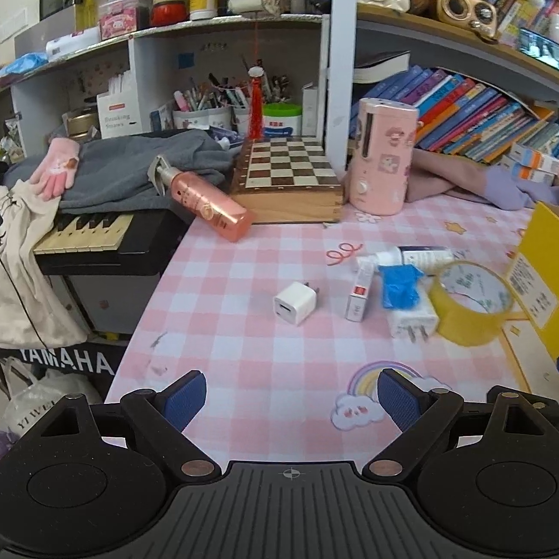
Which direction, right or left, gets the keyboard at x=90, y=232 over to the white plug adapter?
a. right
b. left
a
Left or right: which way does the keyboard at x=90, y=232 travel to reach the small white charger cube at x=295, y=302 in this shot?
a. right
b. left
a
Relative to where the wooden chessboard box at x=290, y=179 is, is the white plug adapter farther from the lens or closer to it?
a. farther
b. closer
b
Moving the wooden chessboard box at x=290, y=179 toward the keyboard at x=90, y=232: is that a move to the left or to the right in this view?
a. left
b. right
a
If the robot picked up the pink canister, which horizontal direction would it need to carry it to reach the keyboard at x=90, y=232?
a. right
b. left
b
